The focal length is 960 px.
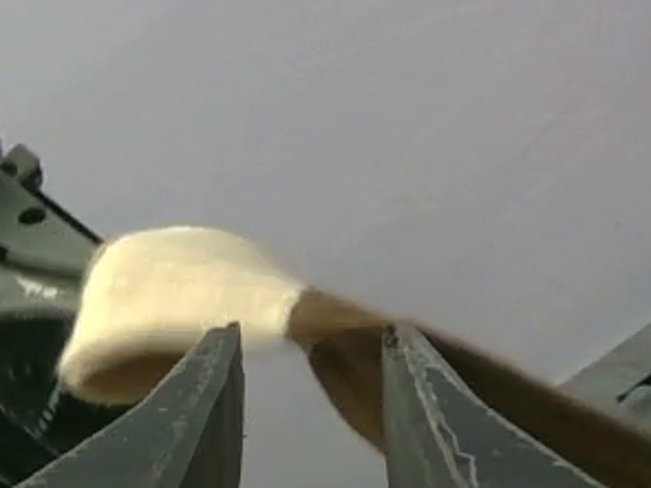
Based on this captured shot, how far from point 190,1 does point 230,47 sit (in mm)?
45

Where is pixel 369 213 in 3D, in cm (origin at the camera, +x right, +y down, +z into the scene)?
(3.6, -2.5, 77.3)

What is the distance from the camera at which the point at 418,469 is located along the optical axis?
107mm

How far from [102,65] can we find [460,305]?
0.347m

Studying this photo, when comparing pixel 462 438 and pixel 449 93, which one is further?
pixel 449 93

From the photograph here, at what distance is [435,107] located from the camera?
0.757m

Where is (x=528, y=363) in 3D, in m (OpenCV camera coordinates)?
(0.174, 0.102, 0.816)

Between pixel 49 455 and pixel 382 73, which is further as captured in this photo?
pixel 382 73

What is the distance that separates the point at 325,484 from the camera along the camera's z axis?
2.710 feet

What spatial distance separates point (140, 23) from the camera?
2.365 feet

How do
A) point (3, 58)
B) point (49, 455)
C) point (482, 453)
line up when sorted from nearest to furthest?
point (482, 453) → point (49, 455) → point (3, 58)

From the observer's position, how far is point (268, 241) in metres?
0.771

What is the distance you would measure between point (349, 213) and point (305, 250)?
4.7 cm

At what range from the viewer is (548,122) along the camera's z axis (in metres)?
0.769

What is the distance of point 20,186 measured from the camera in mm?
273

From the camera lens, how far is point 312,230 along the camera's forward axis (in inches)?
30.40

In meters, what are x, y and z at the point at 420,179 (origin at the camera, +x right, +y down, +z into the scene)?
(0.077, -0.052, 0.770)

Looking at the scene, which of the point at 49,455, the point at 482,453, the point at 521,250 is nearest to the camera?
the point at 482,453

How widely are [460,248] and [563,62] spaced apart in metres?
0.170

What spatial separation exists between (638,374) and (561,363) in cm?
14.3

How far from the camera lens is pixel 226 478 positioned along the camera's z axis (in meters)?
0.130

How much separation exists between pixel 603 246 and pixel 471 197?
122mm
